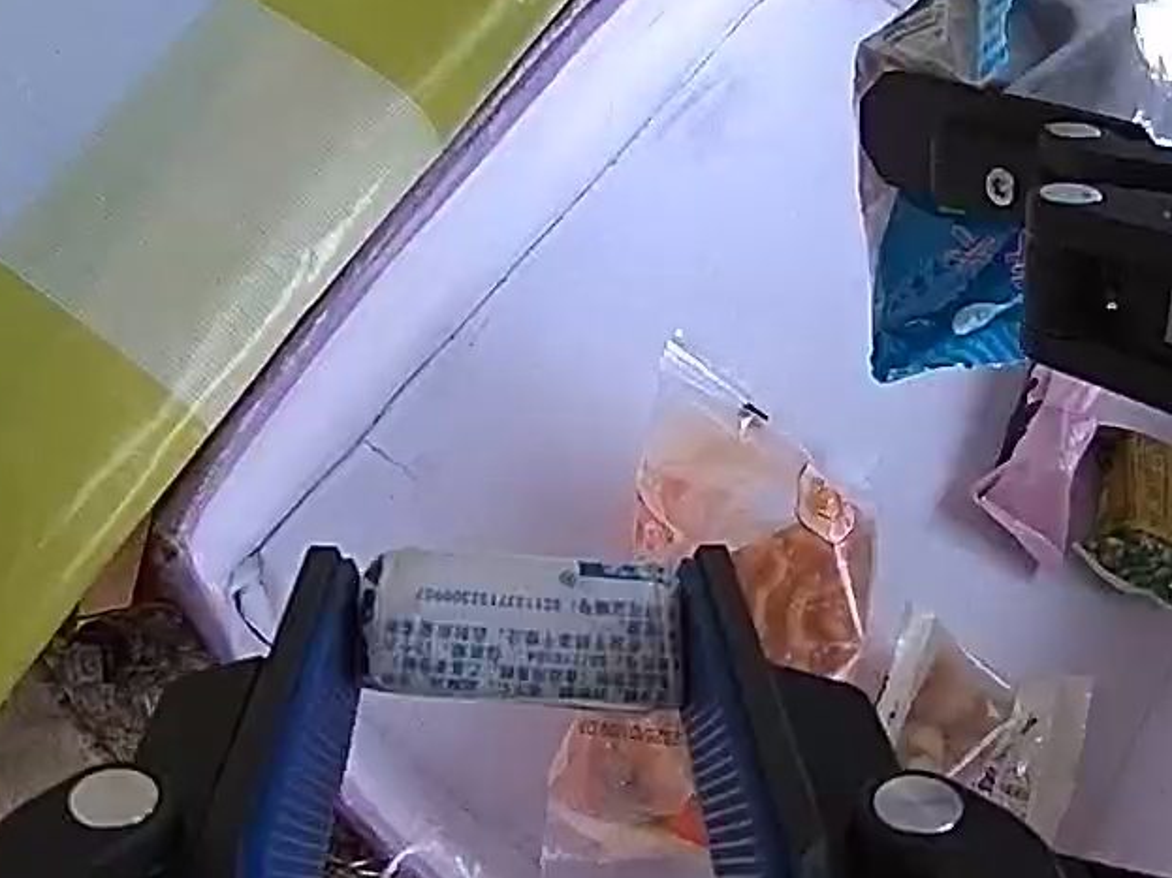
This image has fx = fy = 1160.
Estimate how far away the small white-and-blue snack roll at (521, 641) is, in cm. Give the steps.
Actual size ≈ 1.5 cm
Opposite edges: (519, 703), (525, 555)
Apparent size = √((525 - 519)² + (703 - 555)²) = 148 px
Depth = focal length · actual size / apparent size = 1160 · 1.5 / 148 = 11.8 cm
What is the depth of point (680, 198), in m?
0.334
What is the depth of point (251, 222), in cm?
16.0
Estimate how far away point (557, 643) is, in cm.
11.0
